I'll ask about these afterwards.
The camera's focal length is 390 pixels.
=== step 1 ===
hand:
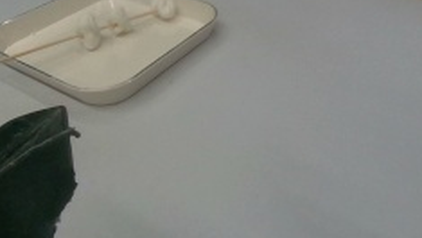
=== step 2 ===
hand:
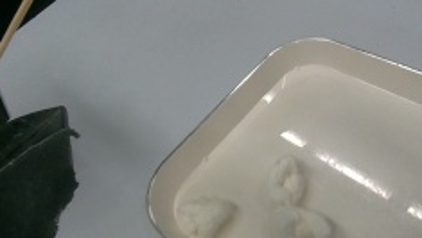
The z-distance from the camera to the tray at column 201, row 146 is 236mm.
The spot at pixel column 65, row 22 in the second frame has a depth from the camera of 416mm.
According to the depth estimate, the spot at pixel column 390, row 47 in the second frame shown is 240mm from the camera.
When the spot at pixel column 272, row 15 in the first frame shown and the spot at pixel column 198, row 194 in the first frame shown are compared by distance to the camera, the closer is the spot at pixel column 198, row 194 in the first frame shown.
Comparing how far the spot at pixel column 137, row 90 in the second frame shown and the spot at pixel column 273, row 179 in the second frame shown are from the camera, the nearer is the spot at pixel column 273, row 179 in the second frame shown.
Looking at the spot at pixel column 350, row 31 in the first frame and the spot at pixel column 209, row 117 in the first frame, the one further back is the spot at pixel column 350, row 31 in the first frame.
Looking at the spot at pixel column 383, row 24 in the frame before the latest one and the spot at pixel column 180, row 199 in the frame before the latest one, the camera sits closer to the spot at pixel column 180, row 199 in the frame before the latest one.
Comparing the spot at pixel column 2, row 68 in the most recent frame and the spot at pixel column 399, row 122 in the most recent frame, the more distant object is the spot at pixel column 2, row 68 in the most recent frame.
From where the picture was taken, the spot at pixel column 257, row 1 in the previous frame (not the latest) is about 385mm away.
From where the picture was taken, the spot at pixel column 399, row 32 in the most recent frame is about 244mm away.
